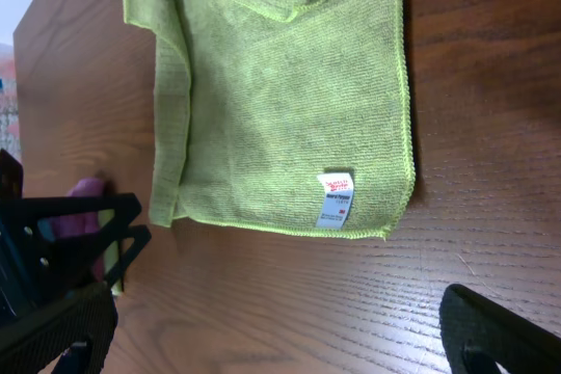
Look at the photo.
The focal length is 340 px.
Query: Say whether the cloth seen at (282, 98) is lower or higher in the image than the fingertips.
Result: Higher.
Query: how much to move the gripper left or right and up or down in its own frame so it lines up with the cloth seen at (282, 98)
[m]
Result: Right by 0.005 metres / up by 0.028 metres.
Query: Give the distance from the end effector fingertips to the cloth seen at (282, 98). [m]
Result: ~0.173 metres.
